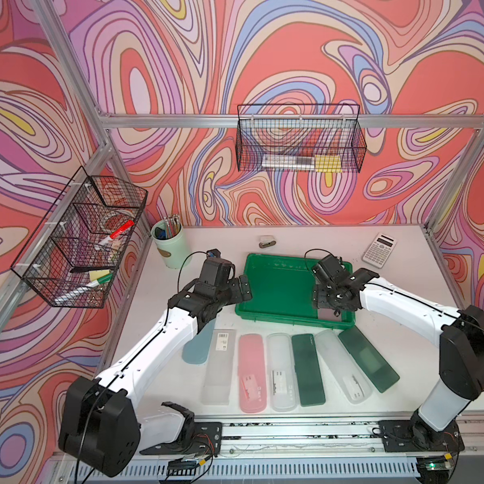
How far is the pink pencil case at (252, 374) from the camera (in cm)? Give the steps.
Endpoints: (252, 334), (252, 415)
Actual size ≈ 22.2 cm
Size in pixels = 415 - 334 = 81 px
Focal length ≈ 300 px
Distance = focal length · actual size / size in pixels = 300 · 22.2 / 81 = 82.2 cm
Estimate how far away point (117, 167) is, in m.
1.008
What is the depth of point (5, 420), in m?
0.608
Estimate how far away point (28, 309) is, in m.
0.672
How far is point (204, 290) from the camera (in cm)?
63.3
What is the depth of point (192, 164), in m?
1.055
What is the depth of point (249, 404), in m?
0.798
